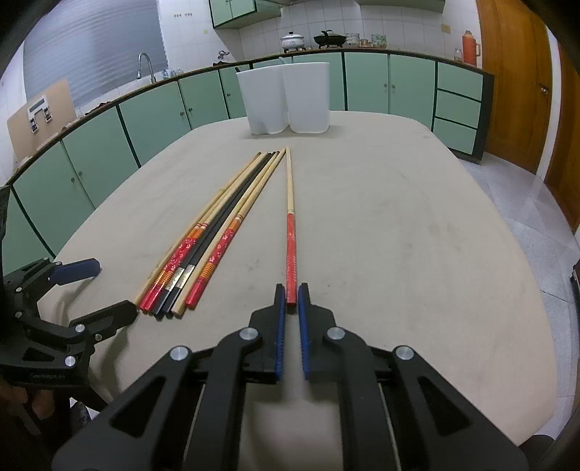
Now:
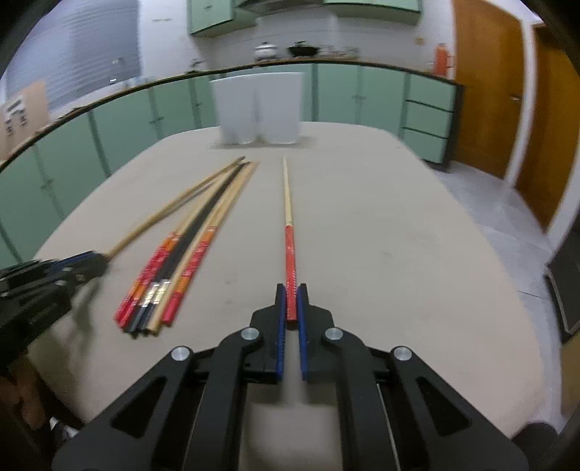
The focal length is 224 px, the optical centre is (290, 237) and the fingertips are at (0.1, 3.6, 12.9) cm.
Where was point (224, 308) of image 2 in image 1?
[244, 293]
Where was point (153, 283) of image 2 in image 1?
[179, 269]
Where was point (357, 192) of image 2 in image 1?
[382, 182]
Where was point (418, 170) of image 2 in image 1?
[445, 161]
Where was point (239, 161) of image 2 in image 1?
[268, 151]
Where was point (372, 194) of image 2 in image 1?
[397, 185]
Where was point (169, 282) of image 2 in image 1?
[194, 268]
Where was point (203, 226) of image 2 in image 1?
[230, 215]
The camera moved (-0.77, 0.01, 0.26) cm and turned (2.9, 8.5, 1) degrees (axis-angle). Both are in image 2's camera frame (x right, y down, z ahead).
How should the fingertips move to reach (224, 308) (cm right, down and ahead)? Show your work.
Same point in image 1: (244, 293)
Lens distortion: too large to triangulate
Depth ~ 12.7 cm
Right of the camera ~ -4.1 cm
Down from the camera ~ 4.3 cm
From the fingertips = (right, down, depth) - fingertips = (-4.1, 4.3, 12.7) - (0.1, 3.6, 12.9) = (-4.2, 0.7, -0.2) cm
Between the fingers? maybe
